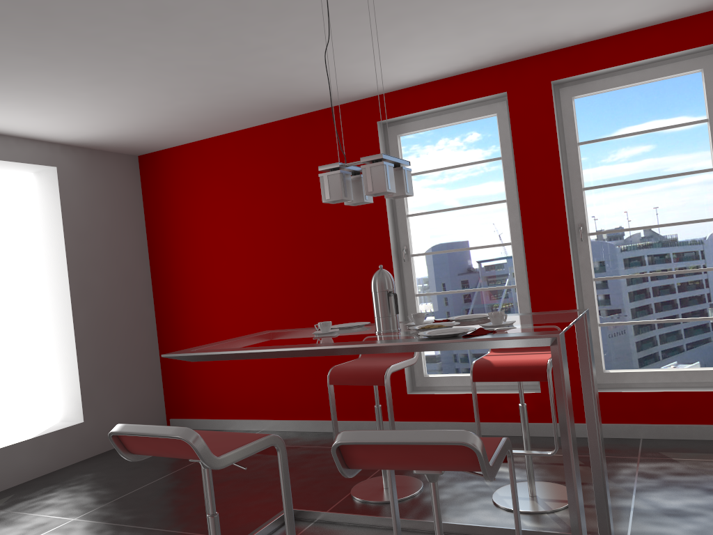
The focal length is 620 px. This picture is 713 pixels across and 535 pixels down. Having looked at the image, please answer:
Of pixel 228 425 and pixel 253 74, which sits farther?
pixel 228 425

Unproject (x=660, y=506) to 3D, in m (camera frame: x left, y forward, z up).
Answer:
(-1.45, 2.94, -1.14)

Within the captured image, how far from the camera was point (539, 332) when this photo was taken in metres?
2.05

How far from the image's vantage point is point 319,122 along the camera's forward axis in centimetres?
497

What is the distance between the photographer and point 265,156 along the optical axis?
5.22 m

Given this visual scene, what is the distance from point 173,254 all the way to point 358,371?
2.94 meters

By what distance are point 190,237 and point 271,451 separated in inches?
147

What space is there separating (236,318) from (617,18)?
369 centimetres

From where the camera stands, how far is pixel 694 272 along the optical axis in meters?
3.93

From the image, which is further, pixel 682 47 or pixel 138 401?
pixel 138 401

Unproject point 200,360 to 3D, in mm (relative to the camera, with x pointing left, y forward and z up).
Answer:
(686, 2723, -410)

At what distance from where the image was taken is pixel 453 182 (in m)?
4.62

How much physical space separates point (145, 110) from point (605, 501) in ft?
12.5

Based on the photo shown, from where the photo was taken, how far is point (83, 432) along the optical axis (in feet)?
16.5

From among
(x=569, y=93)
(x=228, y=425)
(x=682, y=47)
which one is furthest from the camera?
(x=228, y=425)

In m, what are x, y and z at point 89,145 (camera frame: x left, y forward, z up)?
(2.28, 5.27, 1.04)

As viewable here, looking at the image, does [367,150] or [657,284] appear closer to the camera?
[657,284]

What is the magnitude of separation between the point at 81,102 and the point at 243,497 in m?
2.77

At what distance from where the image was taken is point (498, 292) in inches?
177

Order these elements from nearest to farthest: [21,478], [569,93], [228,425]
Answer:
[569,93]
[21,478]
[228,425]

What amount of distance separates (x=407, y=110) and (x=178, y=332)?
2924mm

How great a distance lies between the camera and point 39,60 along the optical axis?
3.35m

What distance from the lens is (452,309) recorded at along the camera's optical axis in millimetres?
4663
